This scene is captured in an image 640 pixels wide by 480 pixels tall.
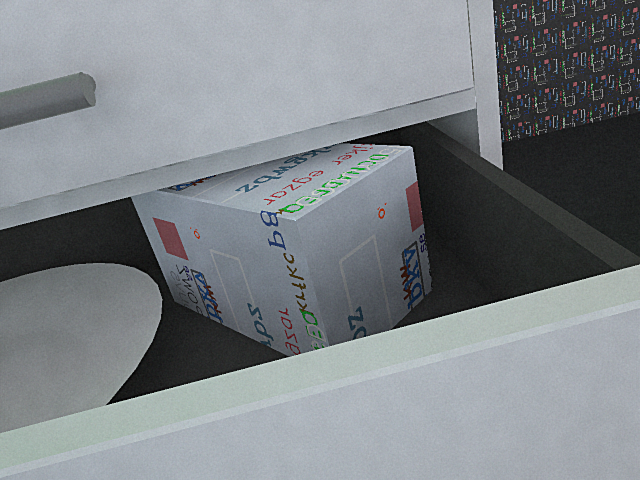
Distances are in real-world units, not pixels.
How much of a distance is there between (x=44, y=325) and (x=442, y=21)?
0.843ft

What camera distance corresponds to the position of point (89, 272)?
0.970 ft

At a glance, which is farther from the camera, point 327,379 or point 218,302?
point 218,302

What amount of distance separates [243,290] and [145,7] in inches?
4.53

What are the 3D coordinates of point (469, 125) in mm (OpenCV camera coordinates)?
(71, -54, 235)

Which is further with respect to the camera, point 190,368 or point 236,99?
point 190,368

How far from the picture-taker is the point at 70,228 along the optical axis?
12.10 inches

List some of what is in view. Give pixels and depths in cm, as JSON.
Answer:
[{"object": "box", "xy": [297, 245], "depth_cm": 17.1}]

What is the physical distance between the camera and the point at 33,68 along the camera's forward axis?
18.2cm

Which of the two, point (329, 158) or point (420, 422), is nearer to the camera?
point (420, 422)

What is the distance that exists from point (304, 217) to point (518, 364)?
91 mm

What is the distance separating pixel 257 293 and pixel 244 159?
5.9 centimetres

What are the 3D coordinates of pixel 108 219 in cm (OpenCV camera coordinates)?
(-13.1, -1.3, 30.8)

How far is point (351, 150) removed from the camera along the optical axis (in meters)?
0.217

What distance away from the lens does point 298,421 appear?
92 mm

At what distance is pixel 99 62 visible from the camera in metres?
0.184

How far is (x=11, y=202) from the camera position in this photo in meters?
0.201

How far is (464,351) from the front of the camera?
91 millimetres
